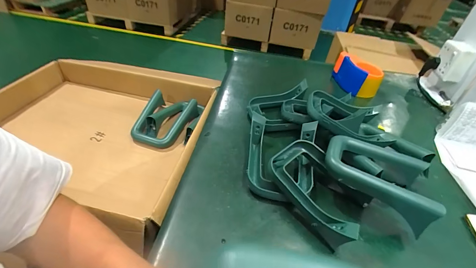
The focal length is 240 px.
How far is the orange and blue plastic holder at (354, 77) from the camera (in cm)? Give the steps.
Endpoints: (333, 66), (378, 88)
Real span ≈ 14.4 cm
Span in the image = sqrt((378 - 333)^2 + (88 - 66)^2) = 50 px
Depth = focal length * real span / span in the image = 240 * 14.4 / 50 = 69.1 cm
